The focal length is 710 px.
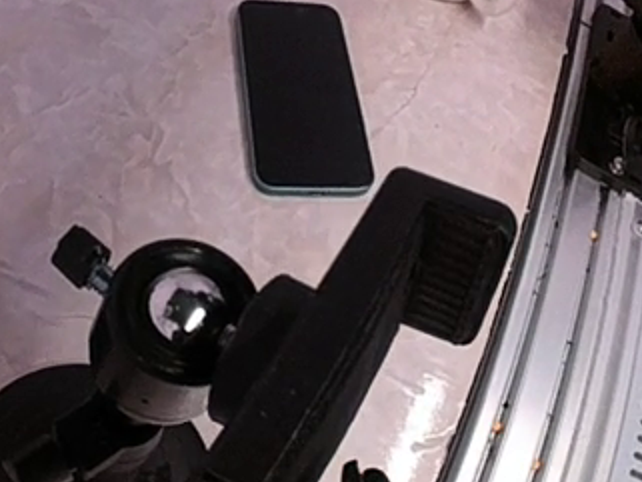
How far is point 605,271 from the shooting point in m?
0.43

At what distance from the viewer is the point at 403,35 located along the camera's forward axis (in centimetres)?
48.6

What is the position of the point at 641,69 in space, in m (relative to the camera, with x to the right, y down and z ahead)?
(0.234, -0.117, 0.467)

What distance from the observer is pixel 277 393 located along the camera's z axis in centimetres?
8.9

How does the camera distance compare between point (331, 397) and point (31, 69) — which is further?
point (31, 69)

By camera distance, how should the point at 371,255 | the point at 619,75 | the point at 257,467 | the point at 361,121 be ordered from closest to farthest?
the point at 257,467, the point at 371,255, the point at 361,121, the point at 619,75

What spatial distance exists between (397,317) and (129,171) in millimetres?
285

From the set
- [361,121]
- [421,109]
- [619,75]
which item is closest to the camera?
[361,121]

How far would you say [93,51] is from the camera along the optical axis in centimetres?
40.4

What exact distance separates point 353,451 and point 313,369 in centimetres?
25.8

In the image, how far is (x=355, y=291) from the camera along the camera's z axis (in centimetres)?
9.9

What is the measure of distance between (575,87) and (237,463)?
49.4cm

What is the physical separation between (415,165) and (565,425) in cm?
17.9

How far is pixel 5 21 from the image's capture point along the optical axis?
398 millimetres

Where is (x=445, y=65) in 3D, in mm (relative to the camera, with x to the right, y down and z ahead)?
(89, -122, 482)

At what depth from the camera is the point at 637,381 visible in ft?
1.29

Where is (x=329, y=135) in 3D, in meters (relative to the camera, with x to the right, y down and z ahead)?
(0.005, -0.062, 0.413)

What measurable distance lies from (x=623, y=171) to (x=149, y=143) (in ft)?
1.03

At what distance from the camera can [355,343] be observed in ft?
0.31

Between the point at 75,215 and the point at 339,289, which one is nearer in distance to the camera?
the point at 339,289

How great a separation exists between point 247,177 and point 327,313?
302 millimetres

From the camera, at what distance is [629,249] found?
442 mm
